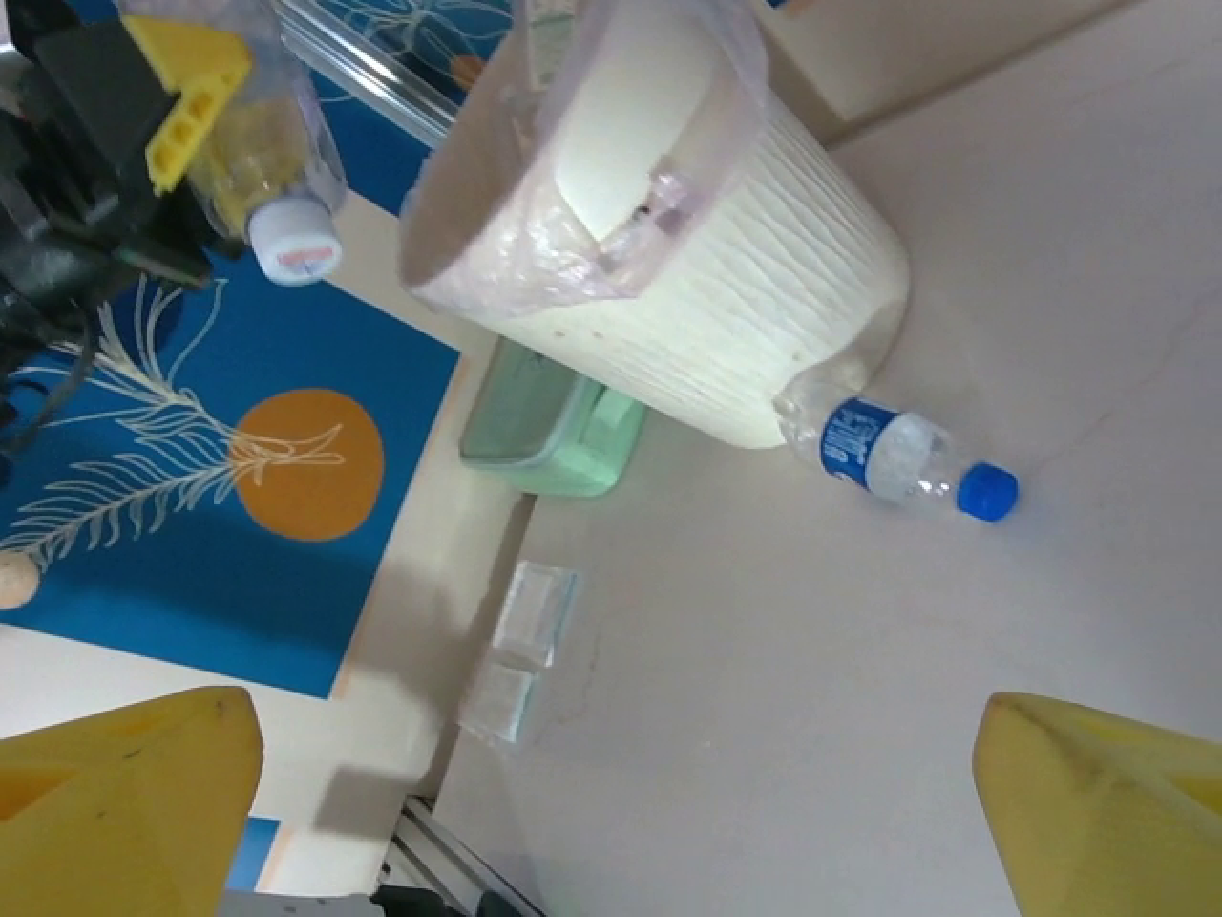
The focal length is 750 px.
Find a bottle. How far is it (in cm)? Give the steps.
Position in the image: (892, 453)
Edge pixels: (875, 493), (913, 413)
Apparent size = √((913 − 875)² + (493 − 413)²) = 89 px
Physical size ≈ 5.3 cm
Distance = focal length × physical size / apparent size = 750 × 5.3 / 89 = 44.7 cm
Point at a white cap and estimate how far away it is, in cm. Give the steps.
Position in the image: (294, 239)
Edge pixels: (279, 198), (309, 281)
Apparent size = √((309 − 279)² + (281 − 198)²) = 88 px
Physical size ≈ 3.3 cm
Distance = focal length × physical size / apparent size = 750 × 3.3 / 88 = 28.1 cm
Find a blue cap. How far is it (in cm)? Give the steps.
Position in the image: (986, 497)
Edge pixels: (962, 484), (1014, 502)
Apparent size = √((1014 − 962)² + (502 − 484)²) = 55 px
Physical size ≈ 3.0 cm
Distance = focal length × physical size / apparent size = 750 × 3.0 / 55 = 40.9 cm
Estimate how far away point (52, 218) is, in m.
0.267
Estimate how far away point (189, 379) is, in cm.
72.7
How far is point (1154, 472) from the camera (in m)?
0.375
